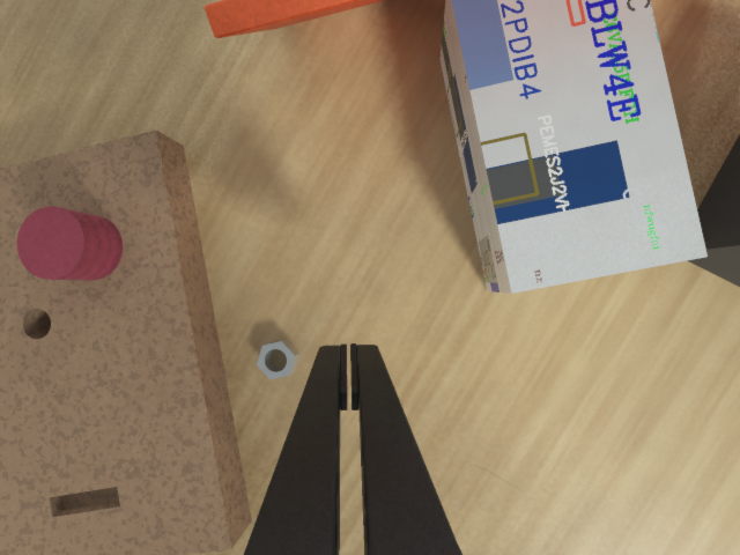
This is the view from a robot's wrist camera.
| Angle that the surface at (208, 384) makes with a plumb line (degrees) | 0 |
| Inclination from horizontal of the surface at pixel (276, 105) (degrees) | 0 |
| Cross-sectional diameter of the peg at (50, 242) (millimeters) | 23 |
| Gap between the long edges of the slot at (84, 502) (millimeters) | 7 |
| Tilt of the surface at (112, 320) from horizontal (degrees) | 0 |
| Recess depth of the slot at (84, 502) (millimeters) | 5 |
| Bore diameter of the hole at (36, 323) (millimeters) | 11 |
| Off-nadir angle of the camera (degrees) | 6 |
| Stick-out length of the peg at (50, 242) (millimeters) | 18 |
